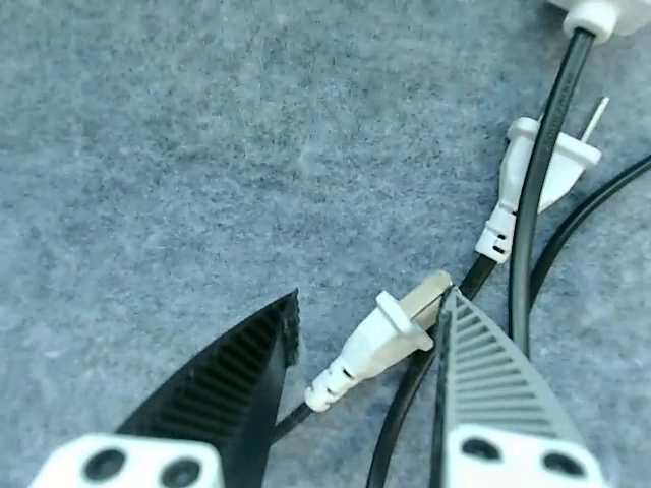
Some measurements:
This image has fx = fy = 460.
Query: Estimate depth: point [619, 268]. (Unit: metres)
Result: 0.159 m or so.
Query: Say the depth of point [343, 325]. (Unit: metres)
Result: Looks like 0.157 m.
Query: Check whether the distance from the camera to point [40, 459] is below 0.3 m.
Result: yes
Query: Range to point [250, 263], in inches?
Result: 6.1 in or so.
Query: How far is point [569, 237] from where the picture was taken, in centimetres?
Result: Point [569, 237] sits about 16.0 cm away.
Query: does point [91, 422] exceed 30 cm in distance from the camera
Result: no
